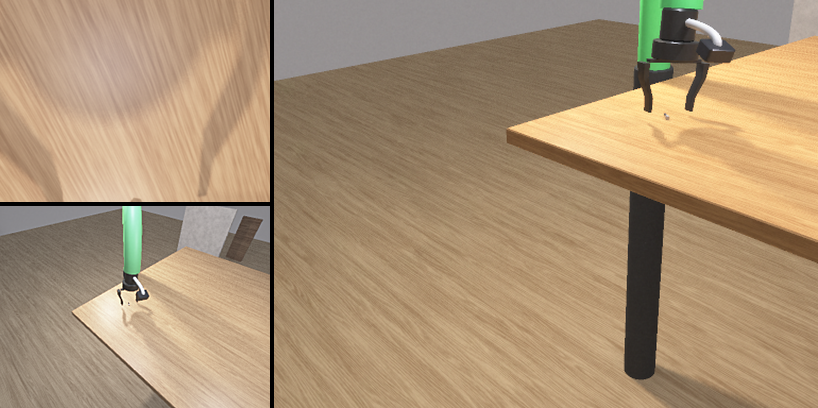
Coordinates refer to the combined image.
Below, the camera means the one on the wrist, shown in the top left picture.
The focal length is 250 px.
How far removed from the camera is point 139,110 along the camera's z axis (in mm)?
137

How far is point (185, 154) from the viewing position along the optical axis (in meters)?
0.147

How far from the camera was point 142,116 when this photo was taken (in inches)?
5.44

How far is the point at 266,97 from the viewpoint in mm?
144

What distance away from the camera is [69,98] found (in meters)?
0.131

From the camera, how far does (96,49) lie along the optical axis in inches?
5.01

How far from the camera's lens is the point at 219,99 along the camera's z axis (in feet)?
0.462

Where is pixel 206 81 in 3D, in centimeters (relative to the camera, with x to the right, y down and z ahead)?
(4.0, -1.1, 13.8)

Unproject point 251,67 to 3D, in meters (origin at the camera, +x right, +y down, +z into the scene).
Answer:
(0.064, -0.018, 0.139)

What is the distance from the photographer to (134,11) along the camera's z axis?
12.5 centimetres

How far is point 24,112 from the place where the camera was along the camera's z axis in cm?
13.1

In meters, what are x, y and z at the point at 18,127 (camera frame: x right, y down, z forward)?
(-0.061, 0.014, 0.132)
